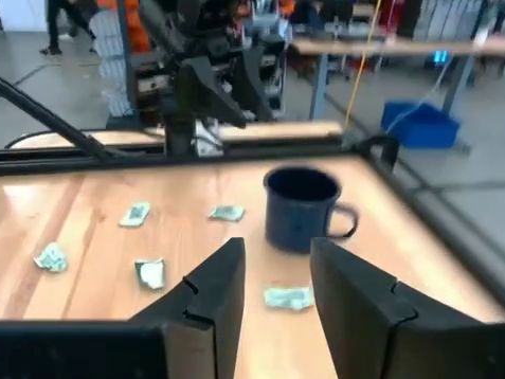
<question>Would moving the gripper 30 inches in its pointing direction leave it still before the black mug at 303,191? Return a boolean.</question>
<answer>False</answer>
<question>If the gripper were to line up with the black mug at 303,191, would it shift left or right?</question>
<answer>Right.</answer>
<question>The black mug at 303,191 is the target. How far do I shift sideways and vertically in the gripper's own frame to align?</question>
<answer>Right by 3.0 inches and down by 4.6 inches.</answer>
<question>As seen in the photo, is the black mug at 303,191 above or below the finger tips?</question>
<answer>Above.</answer>
